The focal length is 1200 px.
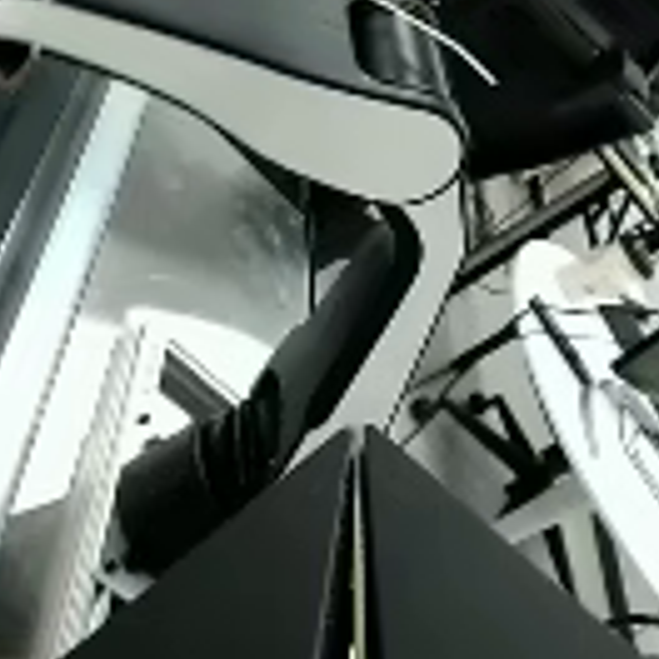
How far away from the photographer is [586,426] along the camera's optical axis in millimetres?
1656

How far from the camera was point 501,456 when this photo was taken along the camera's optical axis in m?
3.093

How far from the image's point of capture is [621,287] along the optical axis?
189.3cm

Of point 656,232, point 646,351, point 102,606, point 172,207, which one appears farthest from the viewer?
point 656,232

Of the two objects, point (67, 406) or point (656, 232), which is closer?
point (67, 406)

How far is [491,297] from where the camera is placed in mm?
3849

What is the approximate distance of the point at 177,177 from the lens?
1.084m

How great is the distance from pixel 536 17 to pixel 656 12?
0.213 metres

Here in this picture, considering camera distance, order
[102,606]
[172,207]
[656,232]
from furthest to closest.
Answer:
[656,232]
[172,207]
[102,606]

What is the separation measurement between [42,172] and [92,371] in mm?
178

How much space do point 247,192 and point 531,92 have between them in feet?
2.617

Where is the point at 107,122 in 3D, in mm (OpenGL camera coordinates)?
(-191, 178, -1028)

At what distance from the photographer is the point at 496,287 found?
3.869 metres

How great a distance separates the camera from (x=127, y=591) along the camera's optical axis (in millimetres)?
728

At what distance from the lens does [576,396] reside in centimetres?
169.6

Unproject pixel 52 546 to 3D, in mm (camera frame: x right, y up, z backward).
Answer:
(-166, -130, -726)

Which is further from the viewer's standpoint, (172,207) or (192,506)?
(172,207)

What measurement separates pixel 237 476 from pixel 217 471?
0.013 metres

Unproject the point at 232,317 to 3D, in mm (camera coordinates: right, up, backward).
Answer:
(-84, 11, -1038)

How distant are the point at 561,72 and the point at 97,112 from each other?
98.2 cm

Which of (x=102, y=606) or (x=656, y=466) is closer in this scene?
(x=102, y=606)

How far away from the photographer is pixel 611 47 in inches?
70.10

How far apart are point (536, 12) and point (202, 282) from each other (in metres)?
0.916
